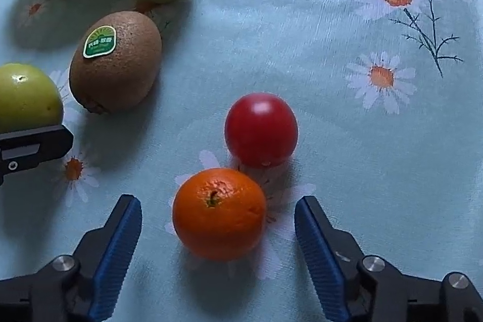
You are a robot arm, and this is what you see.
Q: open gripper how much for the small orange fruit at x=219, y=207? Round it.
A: 3 cm
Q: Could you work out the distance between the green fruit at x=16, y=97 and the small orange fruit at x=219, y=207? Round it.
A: 11 cm
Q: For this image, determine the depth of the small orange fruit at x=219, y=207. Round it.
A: 10 cm
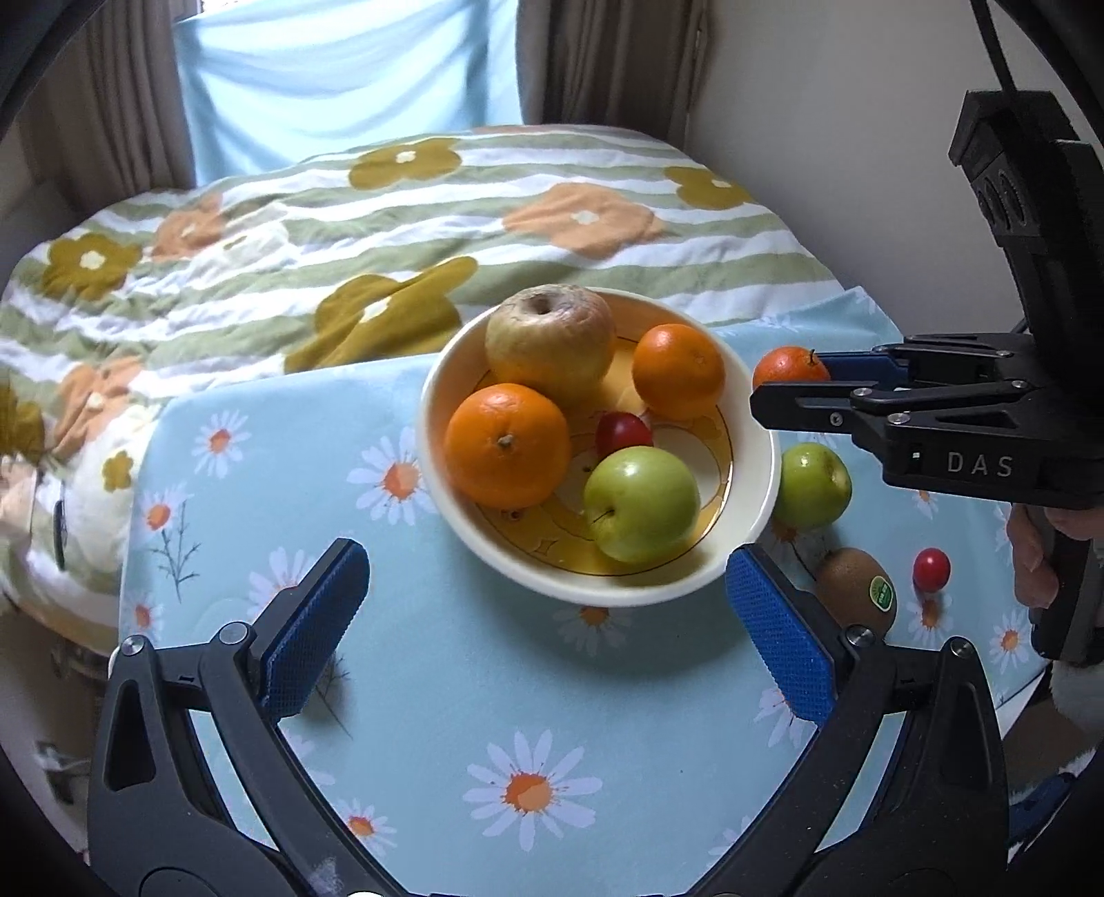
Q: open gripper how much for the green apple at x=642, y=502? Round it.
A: 5 cm
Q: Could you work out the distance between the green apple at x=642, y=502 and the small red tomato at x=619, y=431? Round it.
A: 6 cm
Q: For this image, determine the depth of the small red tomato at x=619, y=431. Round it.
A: 22 cm
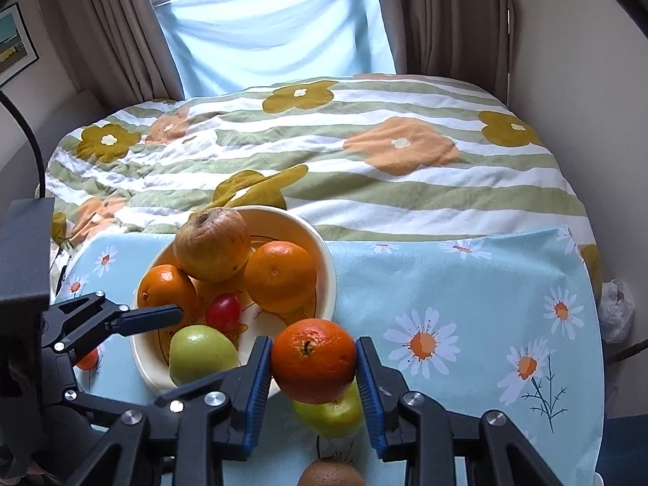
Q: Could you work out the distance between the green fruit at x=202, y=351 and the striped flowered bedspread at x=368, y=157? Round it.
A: 57 cm
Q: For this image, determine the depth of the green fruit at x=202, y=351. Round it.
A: 18 cm
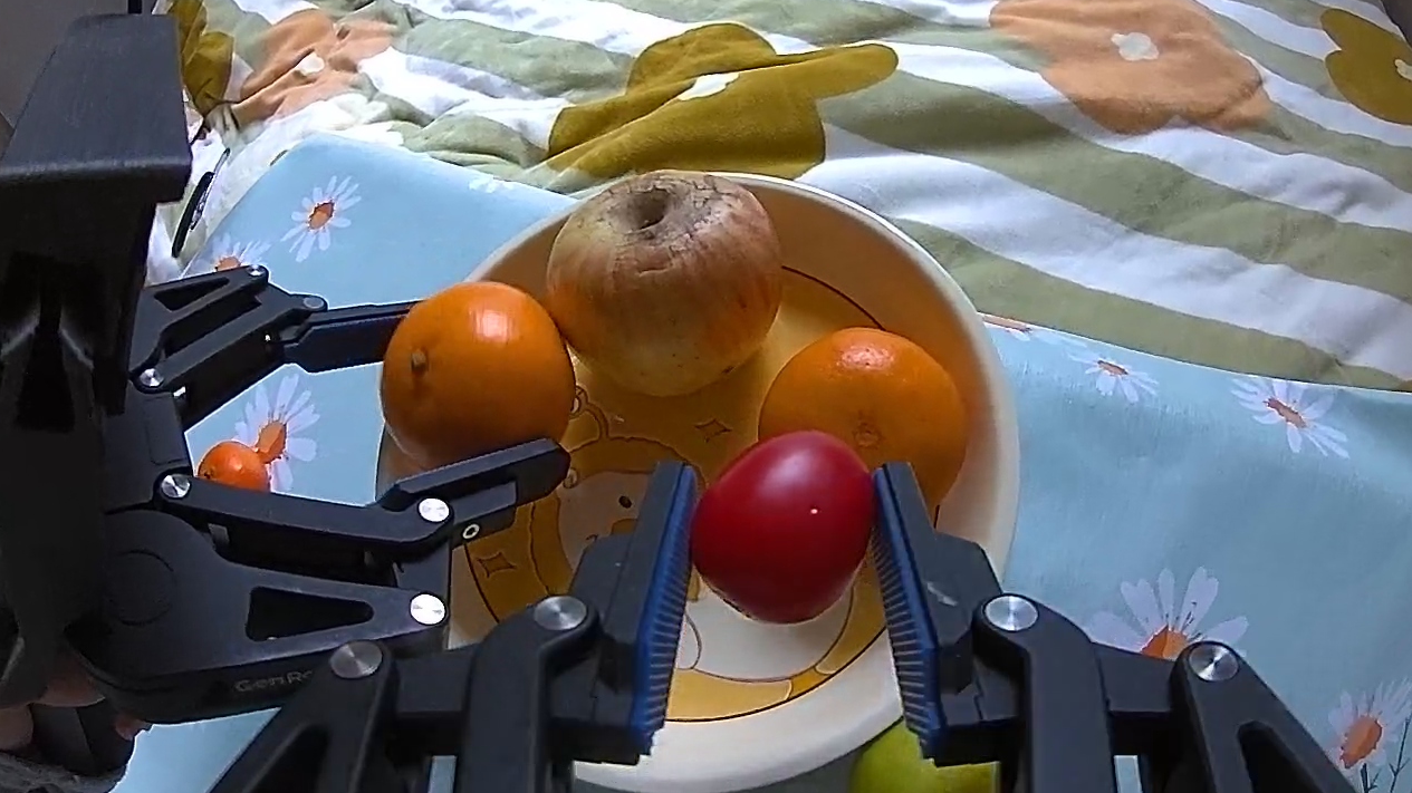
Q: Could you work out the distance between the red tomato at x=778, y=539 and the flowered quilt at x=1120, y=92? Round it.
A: 57 cm
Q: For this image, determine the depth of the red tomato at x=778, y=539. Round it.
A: 10 cm
